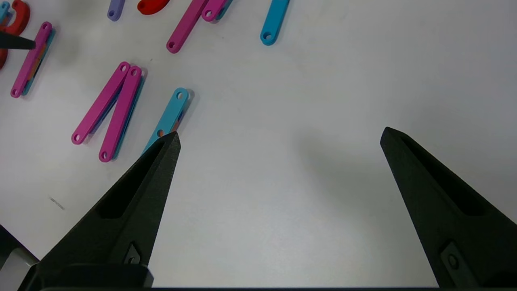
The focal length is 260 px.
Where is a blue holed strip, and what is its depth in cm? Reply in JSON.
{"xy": [53, 32], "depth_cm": 42.0}
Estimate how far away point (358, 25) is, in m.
0.275
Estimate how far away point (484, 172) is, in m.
0.219
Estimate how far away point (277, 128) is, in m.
0.279
